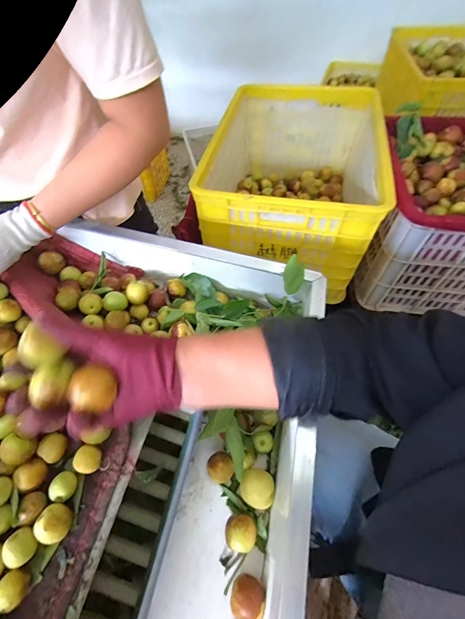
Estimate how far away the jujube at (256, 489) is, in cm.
35.7
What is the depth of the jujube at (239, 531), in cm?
33.8
